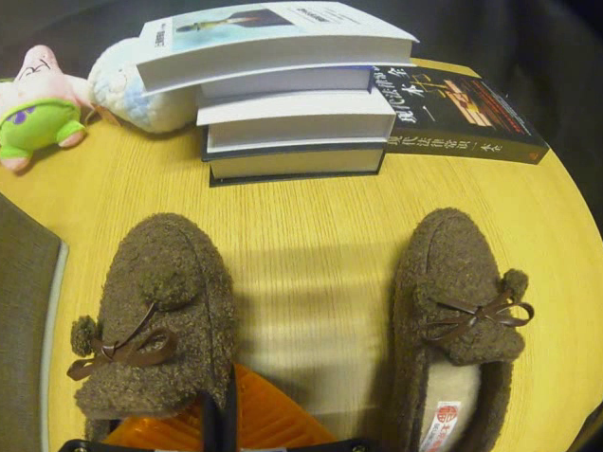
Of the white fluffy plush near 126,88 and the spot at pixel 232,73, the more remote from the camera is the white fluffy plush near 126,88.
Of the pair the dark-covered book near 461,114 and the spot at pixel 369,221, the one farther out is the dark-covered book near 461,114.
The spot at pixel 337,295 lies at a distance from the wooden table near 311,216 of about 8.5cm.
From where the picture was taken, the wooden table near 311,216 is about 28.0cm away.
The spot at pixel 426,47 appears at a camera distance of 50.9cm.
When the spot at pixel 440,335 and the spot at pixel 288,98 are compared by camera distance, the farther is the spot at pixel 288,98.
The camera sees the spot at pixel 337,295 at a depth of 23.9cm.
